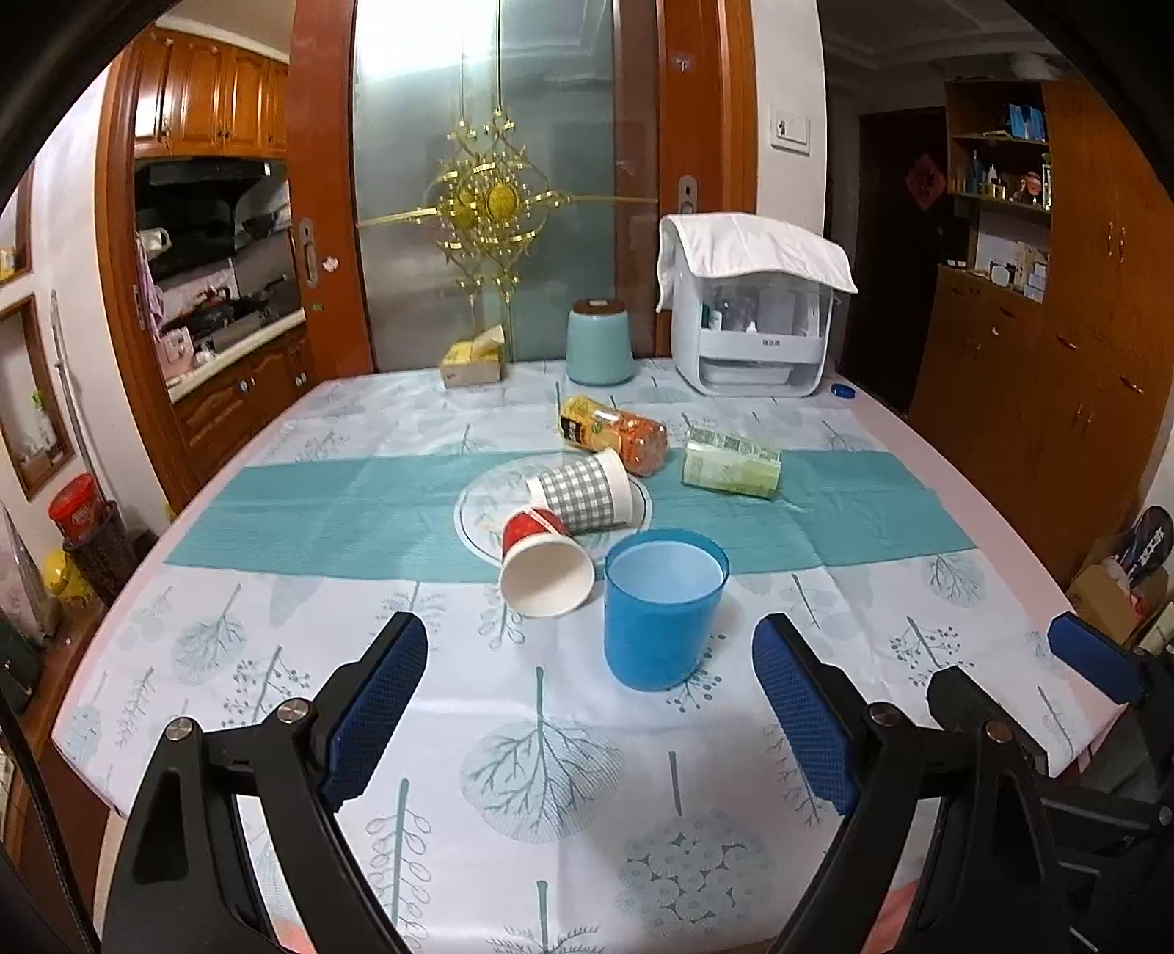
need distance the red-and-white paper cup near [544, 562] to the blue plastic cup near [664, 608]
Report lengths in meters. It comes to 0.123 m.
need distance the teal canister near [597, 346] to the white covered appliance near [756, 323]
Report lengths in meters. It comes to 0.268 m.
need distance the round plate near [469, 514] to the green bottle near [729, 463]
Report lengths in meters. It comes to 0.276 m.
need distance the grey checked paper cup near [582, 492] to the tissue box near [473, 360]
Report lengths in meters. It comes to 0.457 m.
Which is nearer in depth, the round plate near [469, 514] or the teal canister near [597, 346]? The closer one is the round plate.
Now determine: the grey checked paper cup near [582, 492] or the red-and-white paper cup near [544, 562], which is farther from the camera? The grey checked paper cup is the more distant one.
